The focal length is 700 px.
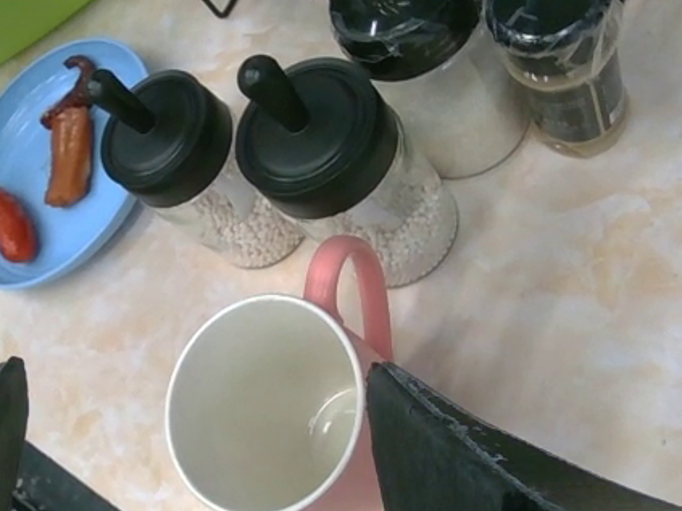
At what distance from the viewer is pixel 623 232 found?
32.7 cm

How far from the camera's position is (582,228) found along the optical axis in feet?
1.098

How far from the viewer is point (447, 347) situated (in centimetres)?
33.7

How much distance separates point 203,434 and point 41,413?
21.0cm

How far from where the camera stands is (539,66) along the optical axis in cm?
28.2

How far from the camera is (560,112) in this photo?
313 mm

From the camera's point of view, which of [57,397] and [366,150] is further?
[57,397]

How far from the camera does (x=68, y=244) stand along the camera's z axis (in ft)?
1.516

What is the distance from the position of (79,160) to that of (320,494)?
0.336 metres

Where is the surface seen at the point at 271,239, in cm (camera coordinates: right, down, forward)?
(-3.8, -0.8, 37.2)

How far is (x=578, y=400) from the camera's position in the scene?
30.8 centimetres

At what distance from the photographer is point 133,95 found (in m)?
0.295

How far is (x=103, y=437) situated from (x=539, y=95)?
0.296 meters

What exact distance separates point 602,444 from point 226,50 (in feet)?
1.083

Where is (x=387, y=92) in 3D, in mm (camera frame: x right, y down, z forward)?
(18, -68, 303)

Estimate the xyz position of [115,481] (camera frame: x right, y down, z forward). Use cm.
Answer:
(-13.0, 13.0, 38.2)

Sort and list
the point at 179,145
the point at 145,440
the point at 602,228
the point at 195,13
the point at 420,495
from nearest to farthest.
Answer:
the point at 420,495
the point at 179,145
the point at 602,228
the point at 145,440
the point at 195,13

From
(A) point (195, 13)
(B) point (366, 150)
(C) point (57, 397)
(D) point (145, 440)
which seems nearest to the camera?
(B) point (366, 150)

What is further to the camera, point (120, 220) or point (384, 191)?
point (120, 220)

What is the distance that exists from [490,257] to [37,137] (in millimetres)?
364

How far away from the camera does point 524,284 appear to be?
0.335 metres

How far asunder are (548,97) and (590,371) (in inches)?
4.50

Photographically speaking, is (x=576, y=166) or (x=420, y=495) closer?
(x=420, y=495)
